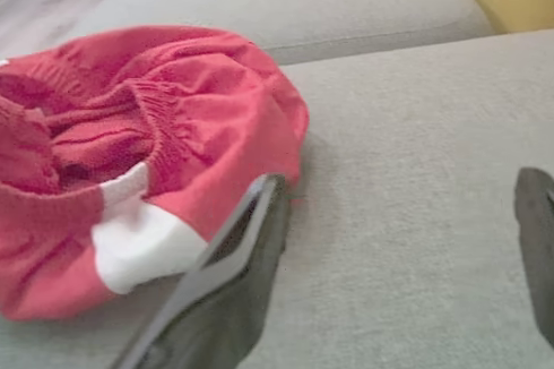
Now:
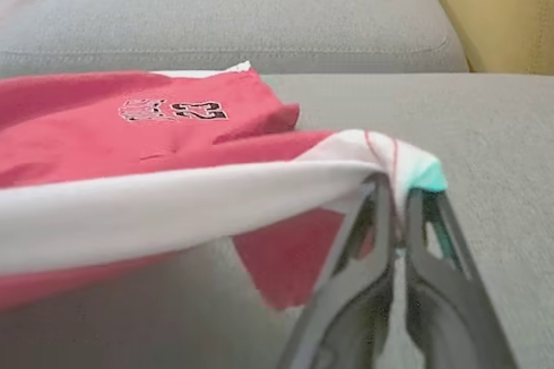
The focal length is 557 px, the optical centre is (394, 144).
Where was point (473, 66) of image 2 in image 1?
[499, 30]
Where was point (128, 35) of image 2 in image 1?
hidden
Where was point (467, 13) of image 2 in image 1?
out of view
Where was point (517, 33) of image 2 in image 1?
out of view
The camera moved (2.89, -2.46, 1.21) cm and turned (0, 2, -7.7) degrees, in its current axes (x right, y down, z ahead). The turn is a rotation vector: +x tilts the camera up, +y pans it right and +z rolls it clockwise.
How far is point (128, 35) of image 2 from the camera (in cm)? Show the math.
Match in image 1: hidden, so can't triangulate
Depth by eye ≈ 61.1 cm
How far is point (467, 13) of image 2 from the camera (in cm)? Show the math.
Match in image 1: out of view, so can't triangulate
Depth by eye ≈ 79.2 cm
